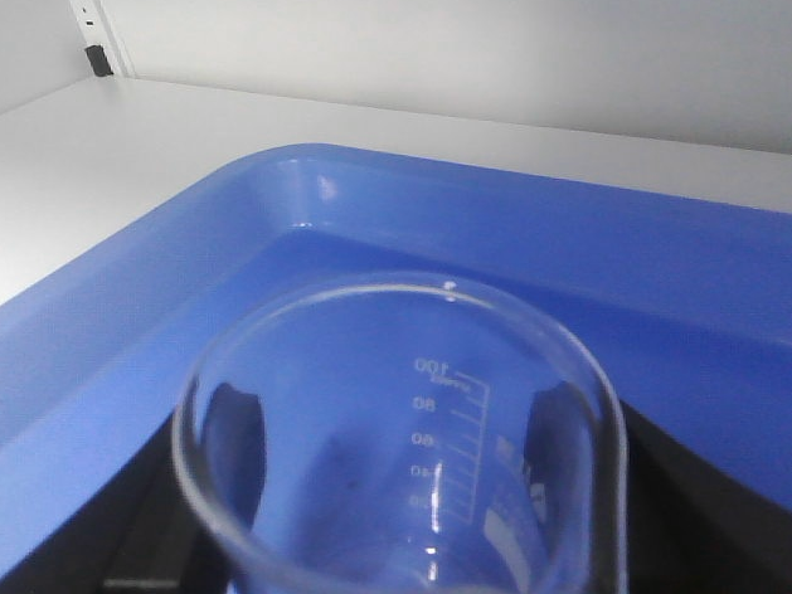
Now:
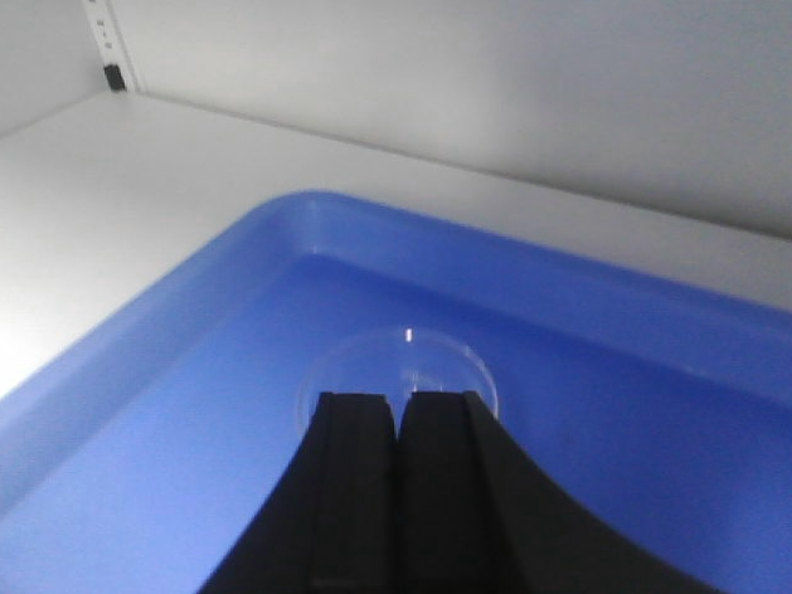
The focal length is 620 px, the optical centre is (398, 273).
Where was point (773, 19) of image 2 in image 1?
out of view
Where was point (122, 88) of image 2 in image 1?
[108, 73]
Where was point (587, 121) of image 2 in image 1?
[664, 39]
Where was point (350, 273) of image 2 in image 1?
[347, 250]
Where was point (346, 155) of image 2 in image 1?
[354, 119]
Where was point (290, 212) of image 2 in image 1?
[266, 172]
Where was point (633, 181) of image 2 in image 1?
[732, 119]
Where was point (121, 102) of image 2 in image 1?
[105, 86]
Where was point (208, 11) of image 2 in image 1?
out of view
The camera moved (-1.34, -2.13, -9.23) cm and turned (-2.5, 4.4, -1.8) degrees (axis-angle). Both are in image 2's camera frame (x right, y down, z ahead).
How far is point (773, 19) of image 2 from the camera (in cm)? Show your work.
Match in image 1: out of view, so can't triangulate
Estimated depth ≈ 29.6 cm
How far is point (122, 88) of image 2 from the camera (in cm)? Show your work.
Match in image 1: (108, 73)
Lens distortion: small
With the camera's turn undone = (108, 73) rotated by (2.5, -4.4, 1.8) degrees = (50, 24)
Disparity in x = 50 − 122 = -72 px
Pixels from centre = 50 − 398 = -348 px
Depth = (focal length × move right − pixels from centre × move ahead) / disparity = (620 × (-1.34) − (-348) × (-9.23)) / (-72) = (-830.8 − 3212.04) / (-72) = -4042.84 / (-72) = 56.2 cm
